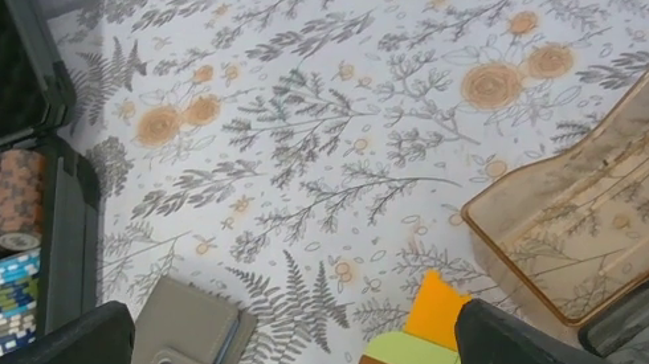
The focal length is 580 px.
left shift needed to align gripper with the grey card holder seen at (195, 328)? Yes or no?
Yes.

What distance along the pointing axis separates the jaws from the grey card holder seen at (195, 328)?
4 in in the pointing direction.

